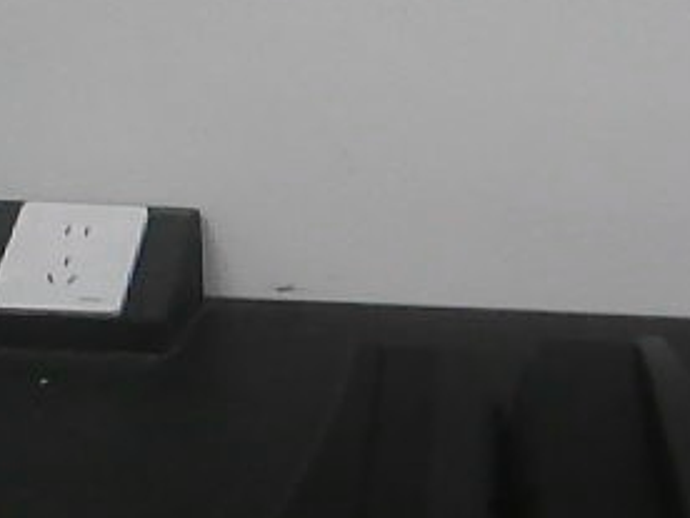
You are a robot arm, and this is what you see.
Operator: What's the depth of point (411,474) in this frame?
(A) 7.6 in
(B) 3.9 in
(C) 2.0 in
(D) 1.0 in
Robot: B
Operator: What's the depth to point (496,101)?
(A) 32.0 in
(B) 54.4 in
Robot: A
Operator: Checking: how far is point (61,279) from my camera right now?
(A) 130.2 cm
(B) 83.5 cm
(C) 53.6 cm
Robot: B
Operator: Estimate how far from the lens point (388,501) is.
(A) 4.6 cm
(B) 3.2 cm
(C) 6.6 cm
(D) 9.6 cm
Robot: D
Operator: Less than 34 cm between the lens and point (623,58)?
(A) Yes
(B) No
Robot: B
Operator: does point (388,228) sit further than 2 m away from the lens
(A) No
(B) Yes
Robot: A
